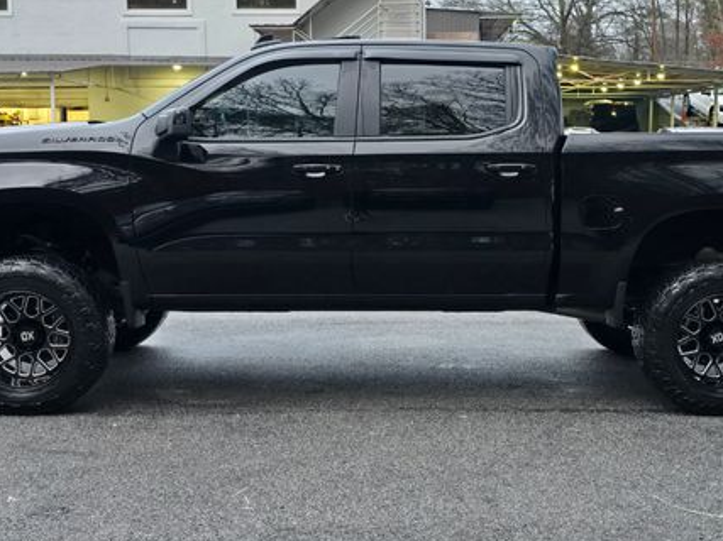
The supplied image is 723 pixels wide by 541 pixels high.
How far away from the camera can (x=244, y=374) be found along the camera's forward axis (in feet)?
21.1

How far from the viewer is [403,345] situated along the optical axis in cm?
729

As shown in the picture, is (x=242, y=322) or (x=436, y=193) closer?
(x=436, y=193)

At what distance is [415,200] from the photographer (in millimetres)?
5257

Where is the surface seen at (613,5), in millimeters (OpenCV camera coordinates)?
(13466, -14147, 52512)

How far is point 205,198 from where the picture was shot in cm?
530

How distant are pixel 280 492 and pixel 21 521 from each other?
3.37 feet

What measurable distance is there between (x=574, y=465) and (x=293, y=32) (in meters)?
24.0

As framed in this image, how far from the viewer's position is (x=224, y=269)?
17.6 ft

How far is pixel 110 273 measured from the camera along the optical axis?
5675 millimetres

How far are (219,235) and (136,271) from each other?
50 centimetres

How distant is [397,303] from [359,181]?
2.34 feet

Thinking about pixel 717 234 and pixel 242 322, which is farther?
pixel 242 322

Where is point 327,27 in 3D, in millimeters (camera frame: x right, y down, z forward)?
(-976, -7007, 28681)

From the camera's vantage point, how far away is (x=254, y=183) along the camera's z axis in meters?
5.27

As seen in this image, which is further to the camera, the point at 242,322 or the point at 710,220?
the point at 242,322

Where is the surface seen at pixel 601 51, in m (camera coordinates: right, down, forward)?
(13.23, -12.07, 54.25)

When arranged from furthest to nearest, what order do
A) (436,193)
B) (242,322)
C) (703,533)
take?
(242,322)
(436,193)
(703,533)

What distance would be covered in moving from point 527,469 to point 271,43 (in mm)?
2761

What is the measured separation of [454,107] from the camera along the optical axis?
5.40 meters

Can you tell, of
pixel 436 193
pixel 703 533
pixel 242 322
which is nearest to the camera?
pixel 703 533

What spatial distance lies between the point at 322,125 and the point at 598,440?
218cm

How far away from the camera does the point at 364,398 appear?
229 inches
